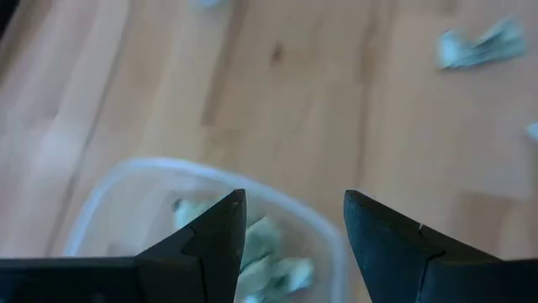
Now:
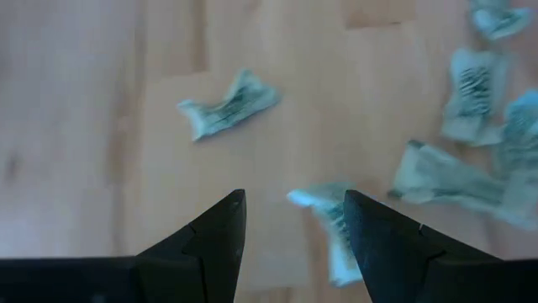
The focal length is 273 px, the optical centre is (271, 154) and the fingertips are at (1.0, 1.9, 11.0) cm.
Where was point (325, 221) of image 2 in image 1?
out of view
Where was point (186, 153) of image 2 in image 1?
[429, 79]
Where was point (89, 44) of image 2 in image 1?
out of view
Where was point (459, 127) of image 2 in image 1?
out of view
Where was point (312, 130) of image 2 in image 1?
out of view
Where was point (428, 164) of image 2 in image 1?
out of view
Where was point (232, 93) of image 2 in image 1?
[489, 36]
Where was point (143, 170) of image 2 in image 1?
[389, 82]
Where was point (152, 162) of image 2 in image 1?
[398, 78]
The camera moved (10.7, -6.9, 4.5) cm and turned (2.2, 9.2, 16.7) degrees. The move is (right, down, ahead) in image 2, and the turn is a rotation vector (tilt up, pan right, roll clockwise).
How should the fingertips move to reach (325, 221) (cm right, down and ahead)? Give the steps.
Match in image 1: out of view, so can't triangulate
Depth ≈ 13.5 cm
Right of the camera = (x - centre x) * depth / focal length = (325 - 271) * 13.5 / 273 = 2.7 cm
Down from the camera = (y - centre y) * depth / focal length = (221 - 154) * 13.5 / 273 = 3.3 cm
From the fingertips = (right, down, depth) - fingertips = (2.7, 3.3, 13.5) - (1.0, 1.9, 11.0) = (1.7, 1.4, 2.5) cm
Would closing now pinch that exact spot? no
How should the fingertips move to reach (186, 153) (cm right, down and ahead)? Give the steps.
Match in image 1: (429, 79)
Lens distortion: small
With the camera's turn undone = (429, 79) rotated by (-2.2, -9.2, -16.7) degrees = (350, 62)
Parallax in x = 350 - 186 = 164 px
Pixels from centre = 350 - 271 = 79 px
Depth = (focal length * move right - pixels from centre * move ahead) / parallax = (273 * 10.7 - 79 * 4.5) / 164 = (2921.1 - 355.5) / 164 = 2565.6 / 164 = 15.6 cm
Right of the camera = (x - centre x) * depth / focal length = (186 - 271) * 15.6 / 273 = -4.9 cm
Down from the camera = (y - centre y) * depth / focal length = (153 - 154) * 15.6 / 273 = -0.1 cm
From the fingertips = (right, down, depth) - fingertips = (-4.9, -0.1, 15.6) - (1.0, 1.9, 11.0) = (-5.9, -2.0, 4.6) cm
Would closing now pinch that exact spot? no
